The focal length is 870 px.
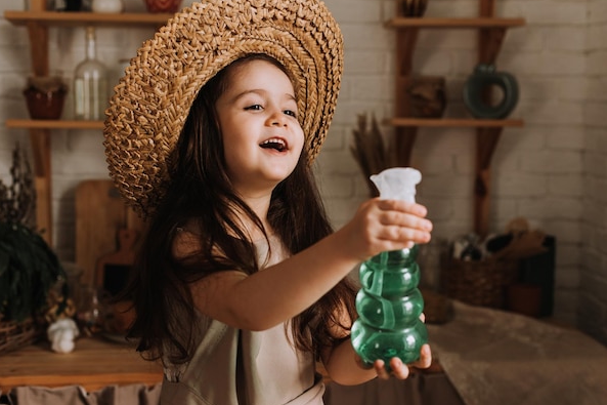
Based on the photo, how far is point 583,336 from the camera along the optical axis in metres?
2.31

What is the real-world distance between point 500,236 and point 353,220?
1.73m

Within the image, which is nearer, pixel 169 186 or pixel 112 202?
pixel 169 186

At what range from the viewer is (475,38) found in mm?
2681

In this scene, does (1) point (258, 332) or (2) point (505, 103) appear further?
(2) point (505, 103)

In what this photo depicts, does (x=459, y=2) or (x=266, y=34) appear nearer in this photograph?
(x=266, y=34)

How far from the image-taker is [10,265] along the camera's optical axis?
2147 millimetres

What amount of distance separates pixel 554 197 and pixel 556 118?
247mm

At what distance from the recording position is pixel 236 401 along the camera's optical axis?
4.21ft

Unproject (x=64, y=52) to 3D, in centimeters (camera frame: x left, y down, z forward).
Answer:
(71, -45, 259)

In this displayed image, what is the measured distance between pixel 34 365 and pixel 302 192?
1.02 metres

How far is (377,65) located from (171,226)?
1548 mm

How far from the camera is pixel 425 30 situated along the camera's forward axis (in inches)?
105

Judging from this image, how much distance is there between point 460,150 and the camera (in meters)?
2.73

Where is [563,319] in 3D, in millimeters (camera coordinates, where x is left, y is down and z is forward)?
(-833, 374, 2786)

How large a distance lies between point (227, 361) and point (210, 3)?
1.70ft

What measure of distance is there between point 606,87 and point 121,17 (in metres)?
1.40

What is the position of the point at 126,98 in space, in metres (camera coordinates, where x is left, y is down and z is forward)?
(0.26, -0.15, 1.27)

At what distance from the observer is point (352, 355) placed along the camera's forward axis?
134 centimetres

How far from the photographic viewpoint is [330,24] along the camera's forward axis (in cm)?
138

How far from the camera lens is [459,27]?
8.45 ft
